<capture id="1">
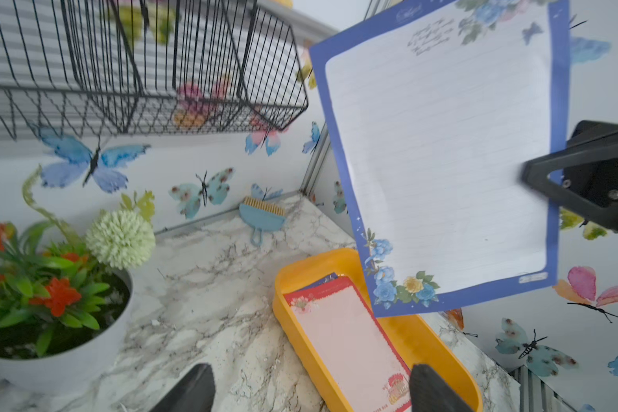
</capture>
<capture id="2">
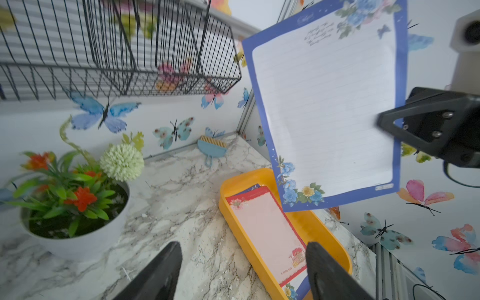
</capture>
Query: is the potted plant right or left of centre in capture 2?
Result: Left
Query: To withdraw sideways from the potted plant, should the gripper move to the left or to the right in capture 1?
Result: Right
